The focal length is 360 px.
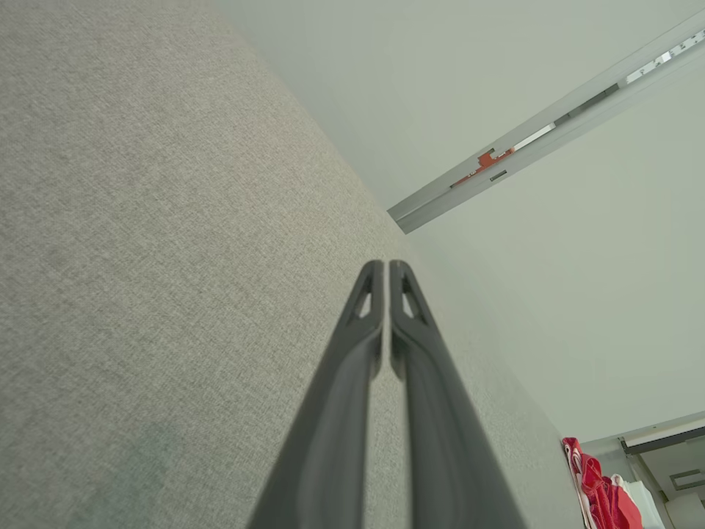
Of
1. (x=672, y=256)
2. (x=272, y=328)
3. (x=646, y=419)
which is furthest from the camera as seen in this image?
(x=646, y=419)

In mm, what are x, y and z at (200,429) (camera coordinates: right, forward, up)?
(-68, 166, -74)

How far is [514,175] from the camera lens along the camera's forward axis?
2.272ft

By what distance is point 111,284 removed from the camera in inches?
6.47

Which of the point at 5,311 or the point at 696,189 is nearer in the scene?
the point at 5,311

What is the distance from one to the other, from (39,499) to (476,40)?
72.6 cm

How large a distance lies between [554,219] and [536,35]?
354mm

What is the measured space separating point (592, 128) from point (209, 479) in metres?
0.763

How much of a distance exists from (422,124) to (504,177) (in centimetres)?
19.7

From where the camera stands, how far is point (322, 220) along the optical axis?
0.312m

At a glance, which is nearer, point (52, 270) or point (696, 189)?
point (52, 270)

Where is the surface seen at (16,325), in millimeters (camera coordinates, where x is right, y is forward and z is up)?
(-123, 135, -22)

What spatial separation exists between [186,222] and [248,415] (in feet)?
0.362

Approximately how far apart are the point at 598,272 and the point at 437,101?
1.735 ft

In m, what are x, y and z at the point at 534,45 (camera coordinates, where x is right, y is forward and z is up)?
(0.309, 0.565, 0.372)

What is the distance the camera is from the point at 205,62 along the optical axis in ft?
0.973

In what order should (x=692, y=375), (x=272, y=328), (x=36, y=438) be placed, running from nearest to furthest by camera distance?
1. (x=36, y=438)
2. (x=272, y=328)
3. (x=692, y=375)

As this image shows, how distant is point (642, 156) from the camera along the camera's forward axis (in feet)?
2.033

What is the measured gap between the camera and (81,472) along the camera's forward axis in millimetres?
133

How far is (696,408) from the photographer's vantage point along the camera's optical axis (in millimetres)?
928

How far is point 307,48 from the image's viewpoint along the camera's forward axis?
0.642m

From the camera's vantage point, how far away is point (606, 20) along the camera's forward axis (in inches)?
20.57

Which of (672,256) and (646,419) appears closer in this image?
(672,256)
